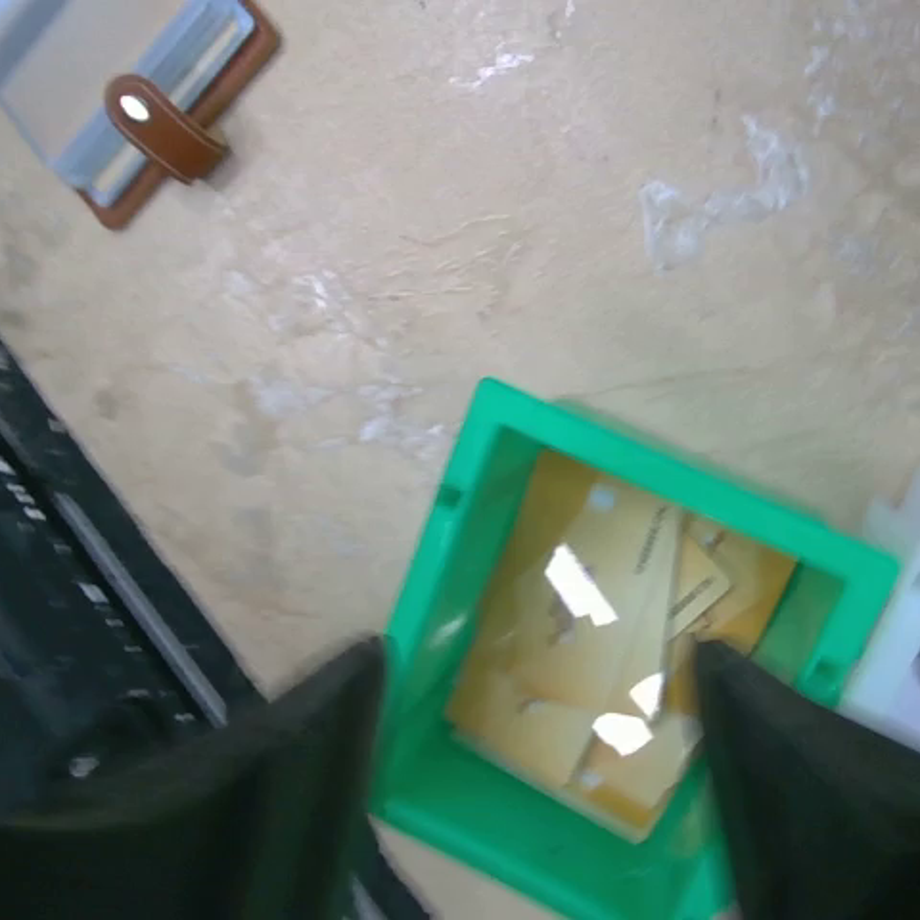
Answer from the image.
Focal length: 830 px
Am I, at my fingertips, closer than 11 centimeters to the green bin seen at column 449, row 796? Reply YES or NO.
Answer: NO.
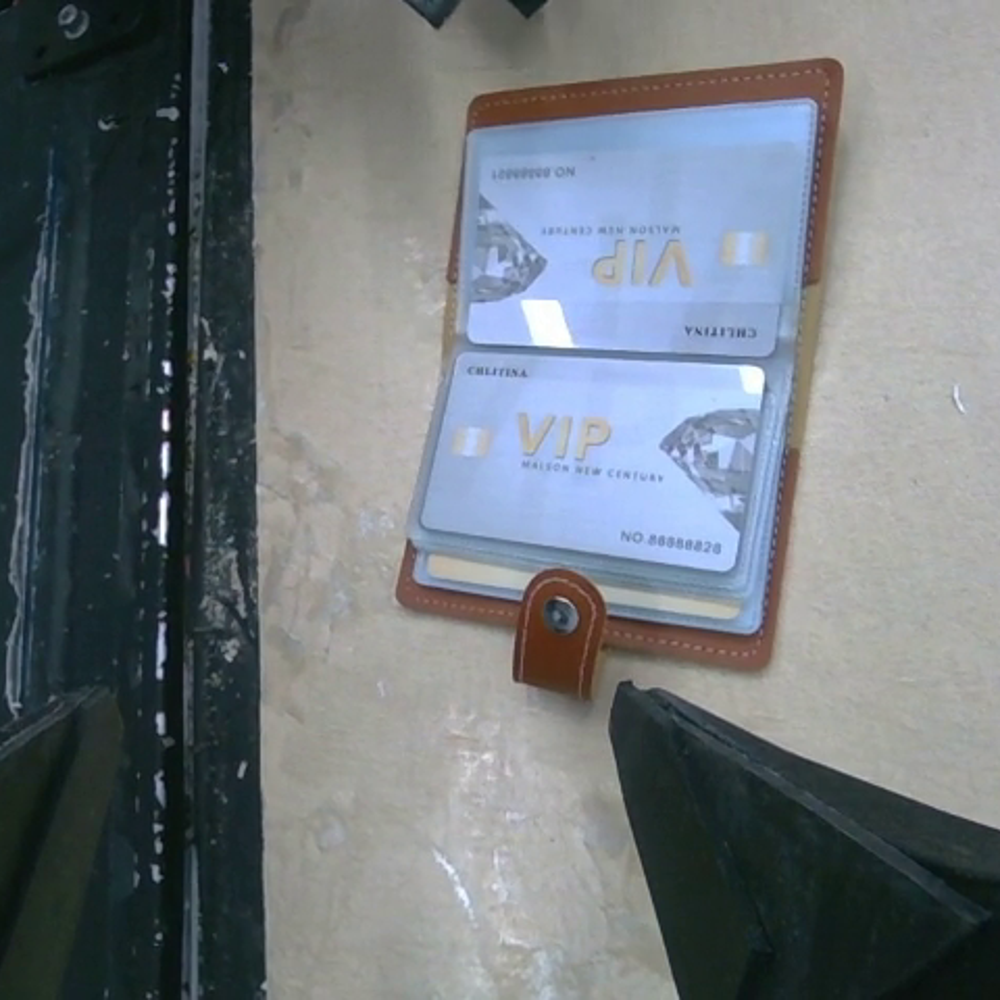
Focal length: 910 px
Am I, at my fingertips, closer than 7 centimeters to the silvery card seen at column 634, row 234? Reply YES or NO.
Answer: NO.
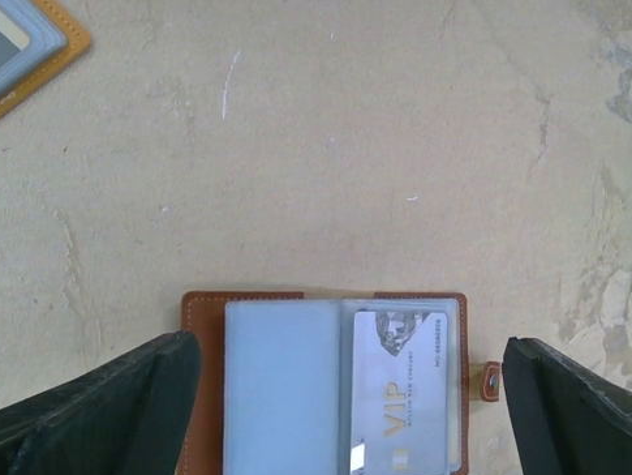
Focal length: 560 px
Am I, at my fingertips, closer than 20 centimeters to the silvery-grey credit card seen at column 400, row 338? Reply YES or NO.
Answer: YES.
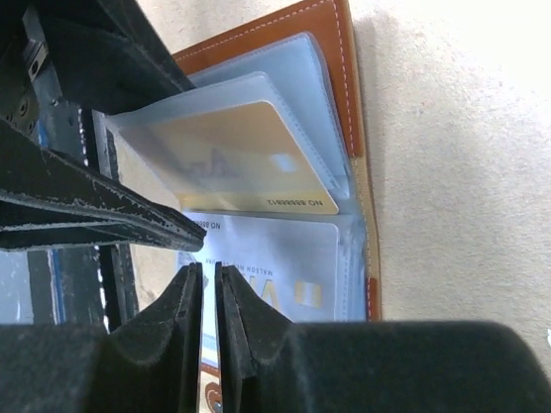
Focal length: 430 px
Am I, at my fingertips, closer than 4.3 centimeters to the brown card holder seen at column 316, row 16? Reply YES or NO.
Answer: NO.
